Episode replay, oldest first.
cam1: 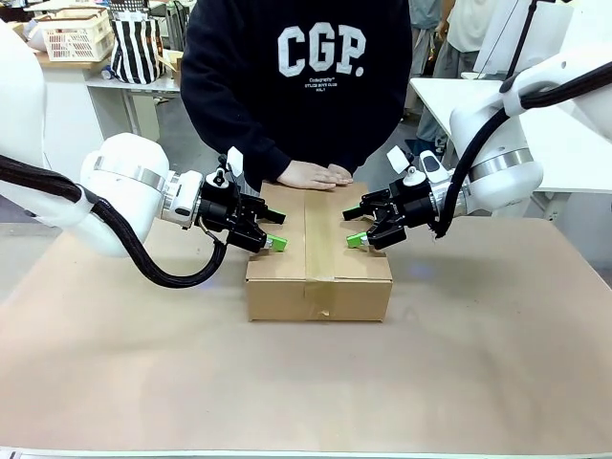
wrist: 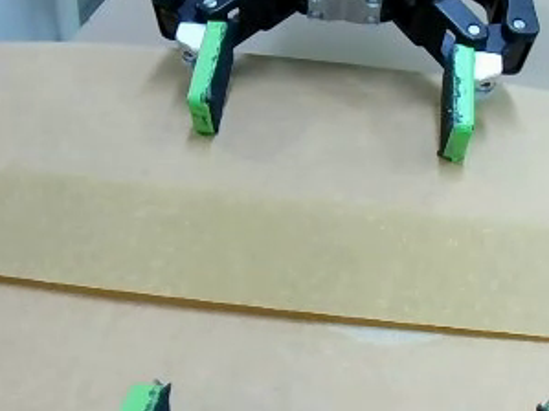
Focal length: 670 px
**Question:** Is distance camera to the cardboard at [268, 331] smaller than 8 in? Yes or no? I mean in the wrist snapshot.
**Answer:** Yes.

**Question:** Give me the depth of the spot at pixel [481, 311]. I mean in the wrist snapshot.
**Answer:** 7.1 in from the camera.

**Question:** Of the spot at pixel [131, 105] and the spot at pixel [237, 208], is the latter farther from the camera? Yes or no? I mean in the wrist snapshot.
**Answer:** No.

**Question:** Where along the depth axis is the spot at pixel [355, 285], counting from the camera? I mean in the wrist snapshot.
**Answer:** Its depth is about 7.5 in.

